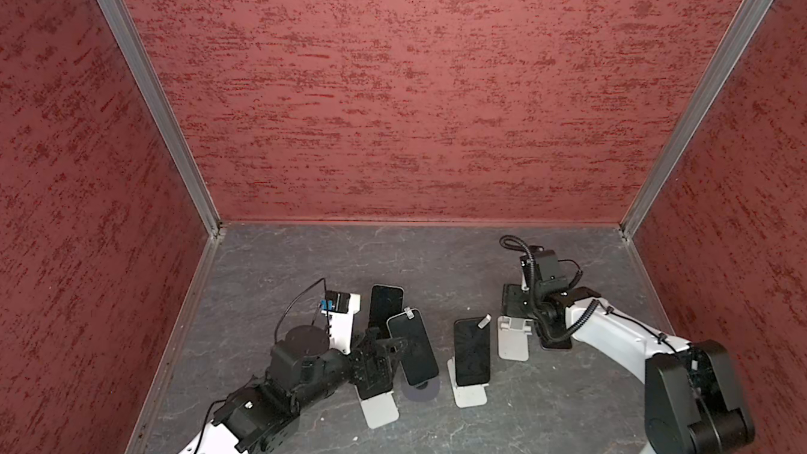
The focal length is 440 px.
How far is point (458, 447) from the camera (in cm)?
85.4
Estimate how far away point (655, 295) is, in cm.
115.6
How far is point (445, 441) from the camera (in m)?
0.86
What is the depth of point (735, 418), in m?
0.48
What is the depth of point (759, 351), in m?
0.82
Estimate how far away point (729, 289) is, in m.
0.90
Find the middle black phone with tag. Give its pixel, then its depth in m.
(473, 336), 0.855 m
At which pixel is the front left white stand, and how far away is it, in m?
(379, 409), 0.888 m
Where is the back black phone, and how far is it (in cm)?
(384, 300), 94.4 cm
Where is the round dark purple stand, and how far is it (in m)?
(425, 391), 0.924 m
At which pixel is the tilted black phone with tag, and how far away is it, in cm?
(408, 329), 85.9 cm
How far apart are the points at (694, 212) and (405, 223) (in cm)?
71.5
